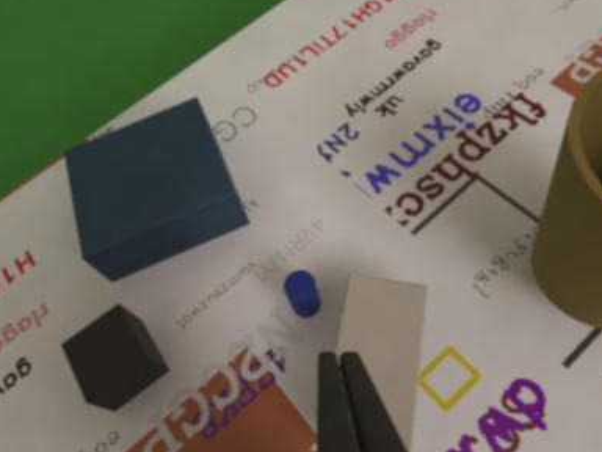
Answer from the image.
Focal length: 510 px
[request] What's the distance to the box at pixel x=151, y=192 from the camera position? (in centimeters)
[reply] 23.6cm
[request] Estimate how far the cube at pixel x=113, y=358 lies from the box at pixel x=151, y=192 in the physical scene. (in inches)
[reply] 3.0in
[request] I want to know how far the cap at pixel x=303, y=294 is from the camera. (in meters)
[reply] 0.214m
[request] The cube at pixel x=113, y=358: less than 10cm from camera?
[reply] No
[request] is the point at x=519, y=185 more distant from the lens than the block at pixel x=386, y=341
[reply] Yes
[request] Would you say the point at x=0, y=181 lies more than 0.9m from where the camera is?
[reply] No
